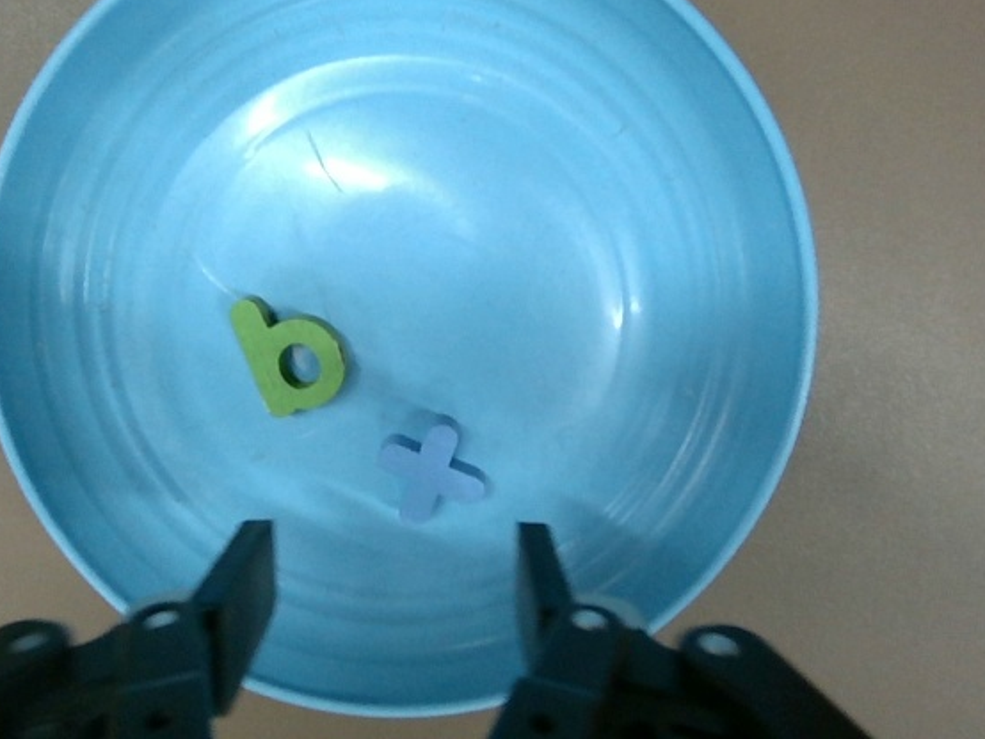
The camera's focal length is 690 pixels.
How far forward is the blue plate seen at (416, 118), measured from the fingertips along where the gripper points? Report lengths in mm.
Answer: About 18mm along the axis.
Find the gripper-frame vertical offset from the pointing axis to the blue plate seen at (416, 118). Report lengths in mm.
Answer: Move the gripper 112mm up.
